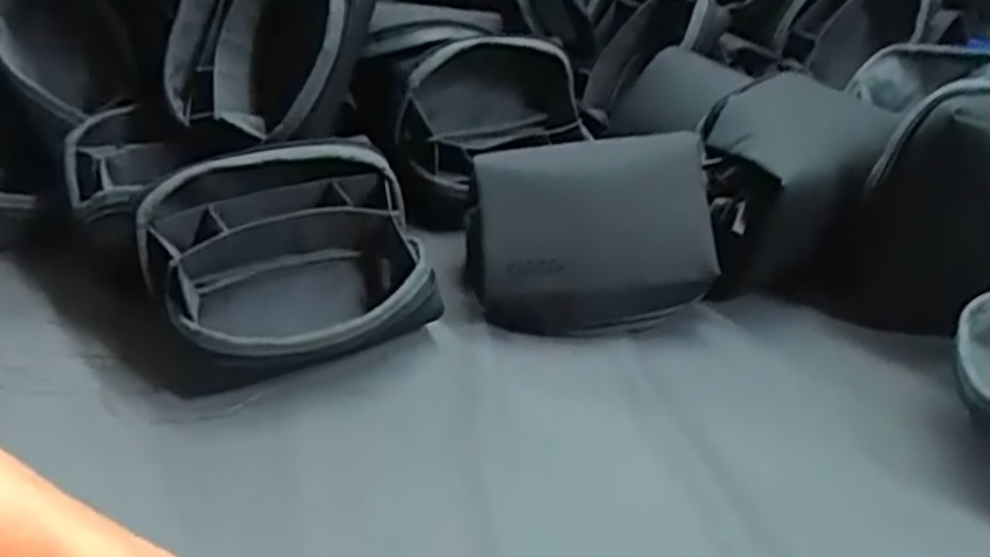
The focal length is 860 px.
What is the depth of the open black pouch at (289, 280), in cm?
54.1
